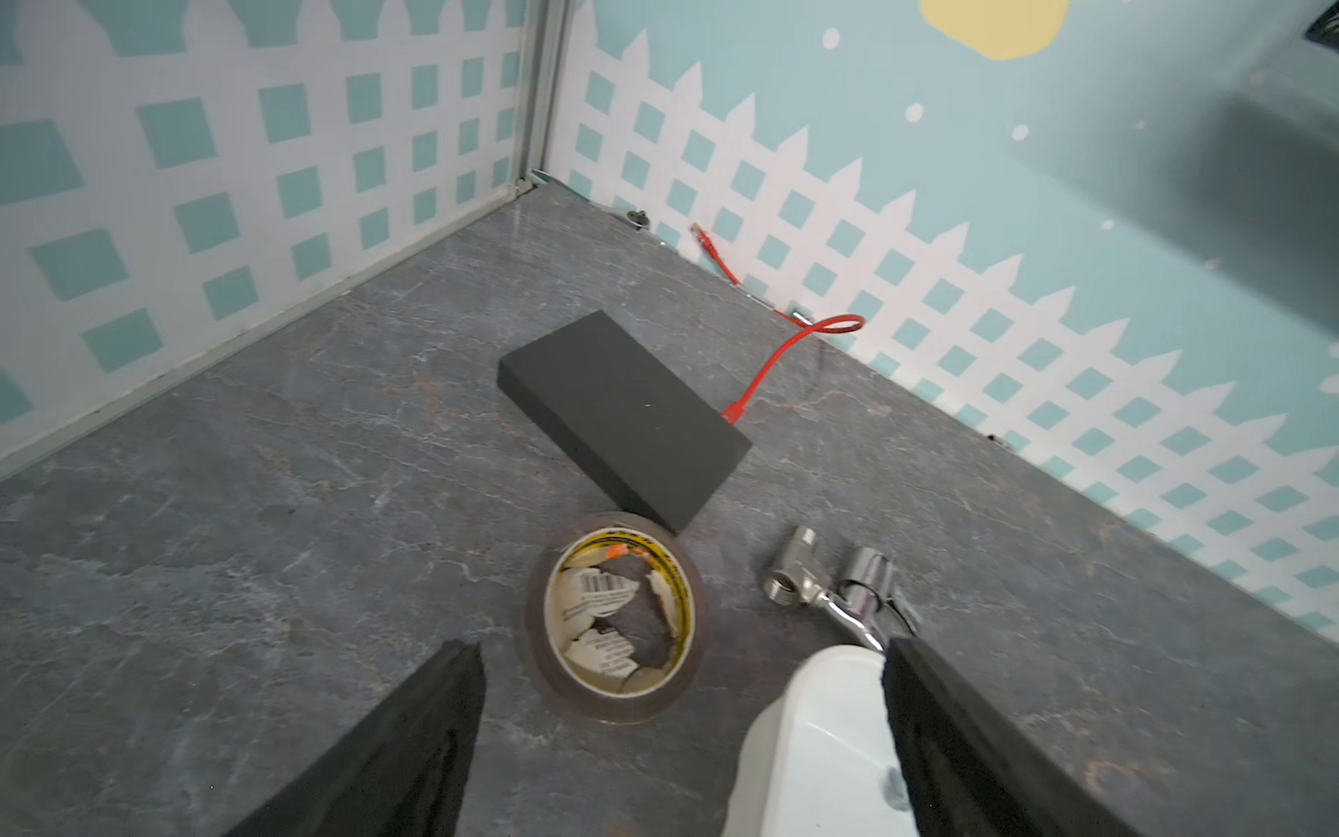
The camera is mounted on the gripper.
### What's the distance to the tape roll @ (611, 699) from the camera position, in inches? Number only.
8.4

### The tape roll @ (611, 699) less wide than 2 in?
No.

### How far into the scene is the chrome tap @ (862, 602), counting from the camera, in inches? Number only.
11.6

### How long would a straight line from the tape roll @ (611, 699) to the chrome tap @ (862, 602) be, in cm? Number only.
16.9

